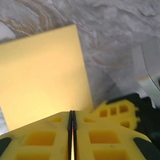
Q: How close are the fingertips to the flat paper seen at x=37, y=73, distance-wise? I need it in centimeters. Digits only.
A: 8.6
